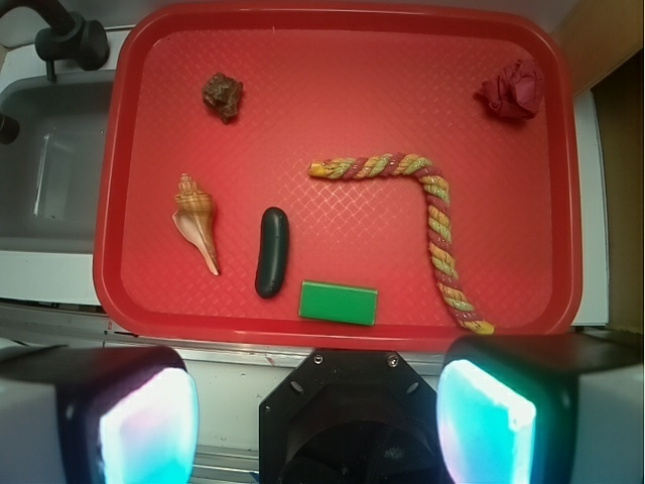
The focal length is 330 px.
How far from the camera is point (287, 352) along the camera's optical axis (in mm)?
278

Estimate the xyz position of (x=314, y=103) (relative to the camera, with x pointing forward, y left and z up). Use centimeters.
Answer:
(29.7, -0.8, 12.9)

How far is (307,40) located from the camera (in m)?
0.303

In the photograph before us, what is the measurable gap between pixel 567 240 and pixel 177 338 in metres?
0.339

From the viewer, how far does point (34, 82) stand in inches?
12.22

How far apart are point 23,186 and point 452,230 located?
0.401 meters

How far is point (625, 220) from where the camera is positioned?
10.62 inches

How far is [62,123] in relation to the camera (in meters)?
0.305

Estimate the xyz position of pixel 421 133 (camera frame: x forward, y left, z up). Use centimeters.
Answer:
(29.3, -10.3, 10.1)

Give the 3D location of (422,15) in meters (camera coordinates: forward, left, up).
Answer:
(0.289, -0.106, 0.211)

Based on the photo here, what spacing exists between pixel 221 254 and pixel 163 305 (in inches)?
2.59

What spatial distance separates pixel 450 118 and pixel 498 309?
0.173 m

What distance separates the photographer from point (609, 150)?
0.285m

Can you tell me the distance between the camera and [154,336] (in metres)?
0.267

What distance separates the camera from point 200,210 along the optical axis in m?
0.267

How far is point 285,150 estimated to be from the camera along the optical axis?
0.959ft

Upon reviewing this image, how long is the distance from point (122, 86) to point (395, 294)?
0.306 metres

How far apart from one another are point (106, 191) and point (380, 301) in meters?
0.252
